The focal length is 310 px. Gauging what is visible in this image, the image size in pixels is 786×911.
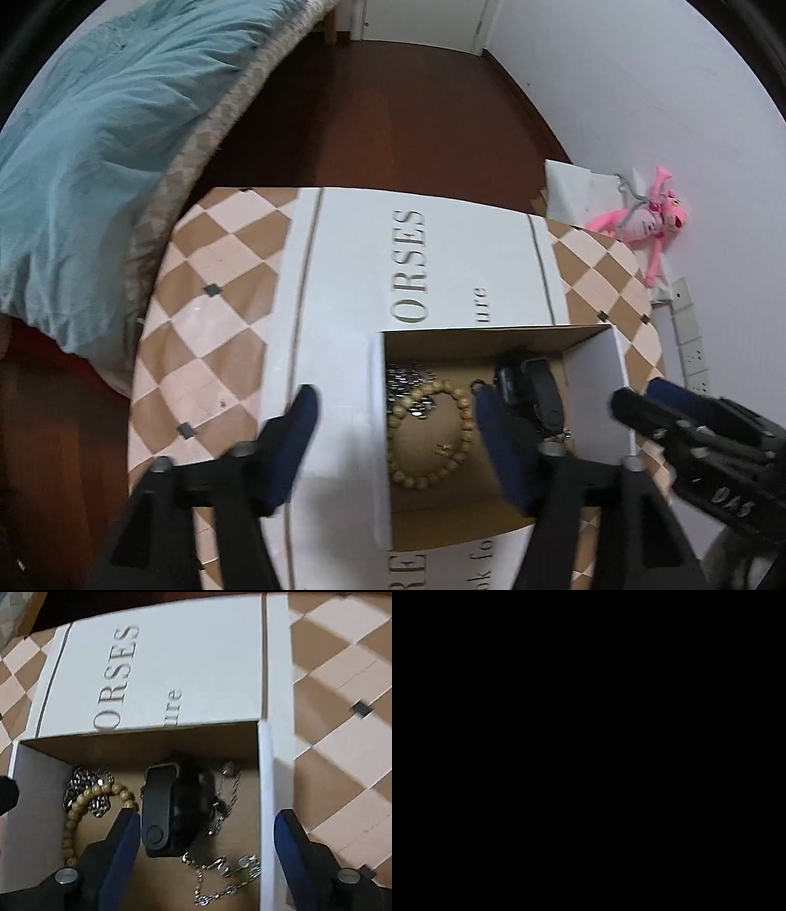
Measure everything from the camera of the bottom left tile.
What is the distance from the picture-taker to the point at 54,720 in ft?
0.947

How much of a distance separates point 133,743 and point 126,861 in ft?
0.339

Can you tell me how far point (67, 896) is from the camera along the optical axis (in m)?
0.071

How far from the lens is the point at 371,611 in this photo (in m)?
0.224

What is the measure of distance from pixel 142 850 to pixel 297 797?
120 millimetres

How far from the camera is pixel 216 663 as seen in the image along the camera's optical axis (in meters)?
0.253

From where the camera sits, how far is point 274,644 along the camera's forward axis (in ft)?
0.793

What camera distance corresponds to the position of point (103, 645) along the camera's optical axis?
299mm

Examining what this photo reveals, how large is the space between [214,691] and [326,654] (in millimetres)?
98

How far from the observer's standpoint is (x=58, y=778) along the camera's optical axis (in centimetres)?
24.2

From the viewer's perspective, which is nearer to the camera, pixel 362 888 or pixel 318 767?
pixel 362 888

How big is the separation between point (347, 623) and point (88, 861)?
259mm

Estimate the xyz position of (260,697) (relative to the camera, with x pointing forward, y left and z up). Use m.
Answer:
(0.232, -0.050, 0.041)

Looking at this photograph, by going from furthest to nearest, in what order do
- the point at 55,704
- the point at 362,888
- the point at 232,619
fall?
the point at 55,704
the point at 232,619
the point at 362,888

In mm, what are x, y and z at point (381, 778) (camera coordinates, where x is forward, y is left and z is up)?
(188, -129, -20)

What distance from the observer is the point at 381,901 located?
0.064 meters

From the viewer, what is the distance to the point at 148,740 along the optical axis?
0.610ft

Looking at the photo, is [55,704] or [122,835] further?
[55,704]

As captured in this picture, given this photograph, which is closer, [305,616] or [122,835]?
[122,835]

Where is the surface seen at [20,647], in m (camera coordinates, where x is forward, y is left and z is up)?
(0.351, 0.239, 0.136)

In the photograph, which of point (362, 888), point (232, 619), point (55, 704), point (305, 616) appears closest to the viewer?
point (362, 888)

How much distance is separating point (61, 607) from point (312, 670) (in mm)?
1154
